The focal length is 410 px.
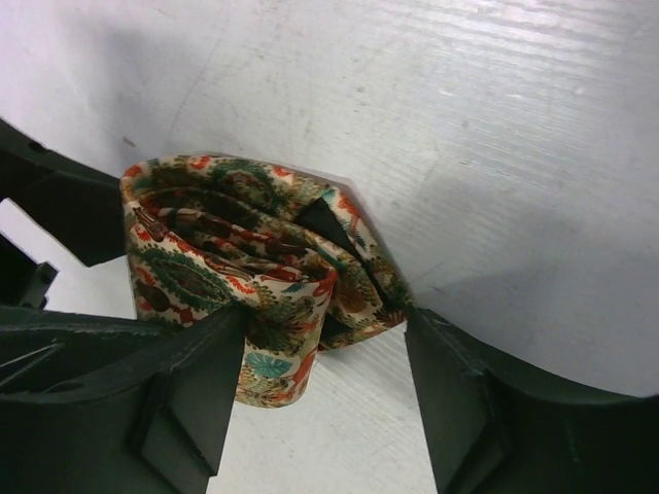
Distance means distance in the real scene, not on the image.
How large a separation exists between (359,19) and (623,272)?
10.4 centimetres

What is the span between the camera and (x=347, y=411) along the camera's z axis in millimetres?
196

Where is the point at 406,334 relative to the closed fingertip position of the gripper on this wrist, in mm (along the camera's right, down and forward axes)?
(33, 16, 6)

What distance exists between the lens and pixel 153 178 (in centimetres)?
17.0

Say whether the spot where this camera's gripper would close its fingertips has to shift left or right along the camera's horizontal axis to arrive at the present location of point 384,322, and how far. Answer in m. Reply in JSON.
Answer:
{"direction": "right", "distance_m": 0.024}

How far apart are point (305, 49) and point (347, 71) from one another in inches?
0.73

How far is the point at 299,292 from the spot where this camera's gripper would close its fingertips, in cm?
1.4

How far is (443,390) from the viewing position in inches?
4.04

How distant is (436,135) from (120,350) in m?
0.13

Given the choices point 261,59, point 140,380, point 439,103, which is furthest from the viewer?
point 261,59

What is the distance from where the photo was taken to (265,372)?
0.15 meters

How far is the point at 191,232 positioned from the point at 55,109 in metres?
0.18

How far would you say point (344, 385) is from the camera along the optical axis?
0.623 ft

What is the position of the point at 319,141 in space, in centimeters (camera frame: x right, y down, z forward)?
(-0.3, -3.8, 14.9)

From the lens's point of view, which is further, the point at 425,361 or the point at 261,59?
the point at 261,59

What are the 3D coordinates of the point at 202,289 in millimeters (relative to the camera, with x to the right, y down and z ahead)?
(-45, 16, 147)

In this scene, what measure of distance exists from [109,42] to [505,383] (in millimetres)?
232

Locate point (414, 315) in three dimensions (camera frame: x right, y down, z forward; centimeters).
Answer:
(3.0, 2.4, 13.9)

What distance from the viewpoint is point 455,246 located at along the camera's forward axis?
5.20 inches

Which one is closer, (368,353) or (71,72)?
(368,353)

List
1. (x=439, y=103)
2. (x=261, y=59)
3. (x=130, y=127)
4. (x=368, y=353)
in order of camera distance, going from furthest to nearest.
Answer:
1. (x=130, y=127)
2. (x=368, y=353)
3. (x=261, y=59)
4. (x=439, y=103)

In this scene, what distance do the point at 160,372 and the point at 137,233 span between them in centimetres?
8.7

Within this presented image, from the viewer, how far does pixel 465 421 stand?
0.09m

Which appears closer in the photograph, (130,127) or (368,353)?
(368,353)

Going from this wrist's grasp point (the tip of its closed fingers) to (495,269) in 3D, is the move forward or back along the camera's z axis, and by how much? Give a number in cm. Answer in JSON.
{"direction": "back", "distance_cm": 2.3}

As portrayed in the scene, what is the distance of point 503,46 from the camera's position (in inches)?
4.11

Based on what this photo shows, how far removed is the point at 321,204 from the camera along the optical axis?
0.495 feet
